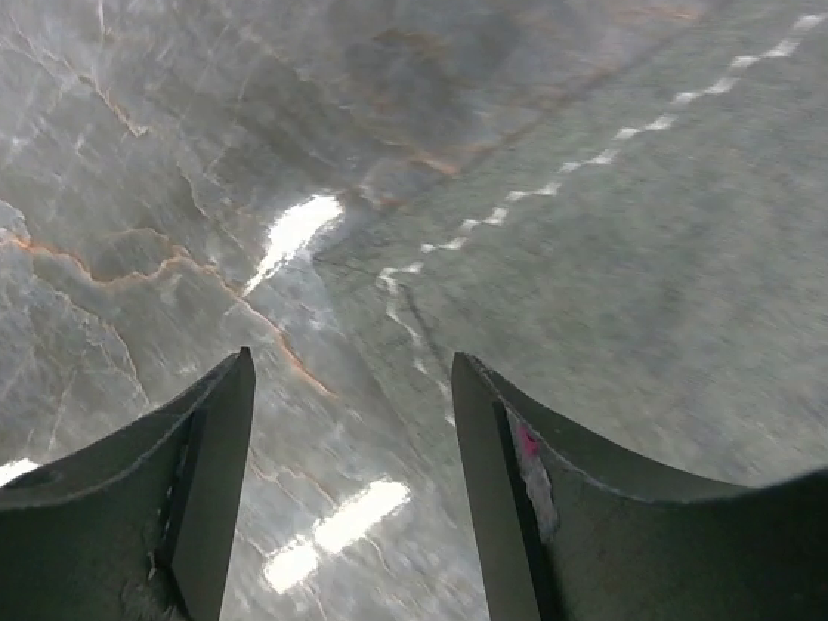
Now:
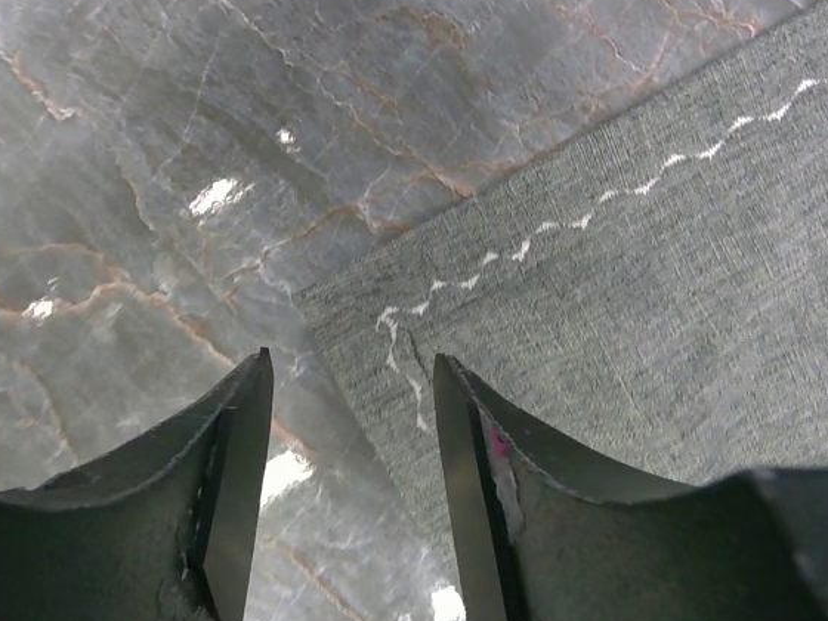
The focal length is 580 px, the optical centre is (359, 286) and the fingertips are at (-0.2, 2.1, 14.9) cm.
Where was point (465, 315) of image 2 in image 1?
[452, 273]
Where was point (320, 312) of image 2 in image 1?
[332, 273]
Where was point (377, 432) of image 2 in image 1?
[383, 373]
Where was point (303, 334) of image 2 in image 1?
[321, 294]
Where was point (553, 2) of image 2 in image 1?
[512, 13]
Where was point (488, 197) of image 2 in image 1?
[468, 174]
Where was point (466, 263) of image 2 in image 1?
[450, 229]
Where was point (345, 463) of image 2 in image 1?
[360, 404]
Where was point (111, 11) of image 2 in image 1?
[173, 53]
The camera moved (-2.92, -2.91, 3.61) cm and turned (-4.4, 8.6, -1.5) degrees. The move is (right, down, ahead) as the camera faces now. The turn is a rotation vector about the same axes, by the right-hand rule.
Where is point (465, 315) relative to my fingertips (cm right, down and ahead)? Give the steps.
In image 1: (452, 273)
Lens distortion: small
Corrected for the turn = (452, 273) rotated by (4.4, -8.6, 1.5) degrees = (365, 230)
Disparity in x = 365 − 465 = -100 px
Pixels from centre = 365 − 359 = 6 px
Depth = (focal length × move right − pixels from centre × move ahead) / disparity = (580 × (-2.92) − 6 × 3.61) / (-100) = (-1693.6 − 21.66) / (-100) = -1715.26 / (-100) = 17.2 cm
Right of the camera = (x − centre x) × depth / focal length = (465 − 359) × 17.2 / 580 = 3.1 cm
Down from the camera = (y − centre y) × depth / focal length = (315 − 286) × 17.2 / 580 = 0.9 cm
Offset = (right, down, depth) − fingertips = (3.1, 0.9, 17.2) − (-0.2, 2.1, 14.9) = (3.3, -1.2, 2.3) cm
If I closed now, would that point be between the fingertips? no
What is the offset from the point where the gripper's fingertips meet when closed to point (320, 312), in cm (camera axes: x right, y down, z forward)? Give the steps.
In image 1: (332, 273)
Lens distortion: small
Corrected for the turn = (332, 273) rotated by (4.4, -8.6, 1.5) degrees = (244, 226)
Disparity in y = 226 − 312 = -86 px
Pixels from centre = 226 − 286 = -60 px
Depth = (focal length × move down − pixels from centre × move ahead) / disparity = (580 × (-2.91) − (-60) × 3.61) / (-86) = (-1687.8 − (-216.6)) / (-86) = -1471.2 / (-86) = 17.1 cm
Right of the camera = (x − centre x) × depth / focal length = (320 − 359) × 17.1 / 580 = -1.1 cm
Down from the camera = (y − centre y) × depth / focal length = (312 − 286) × 17.1 / 580 = 0.8 cm
Offset = (right, down, depth) − fingertips = (-1.1, 0.8, 17.1) − (-0.2, 2.1, 14.9) = (-0.9, -1.3, 2.2) cm
If I closed now, would that point be between the fingertips? no
